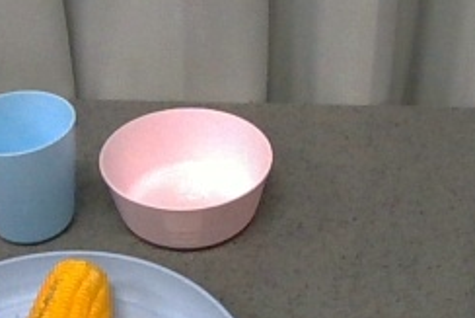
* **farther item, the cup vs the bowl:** The bowl
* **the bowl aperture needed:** 11.2 cm
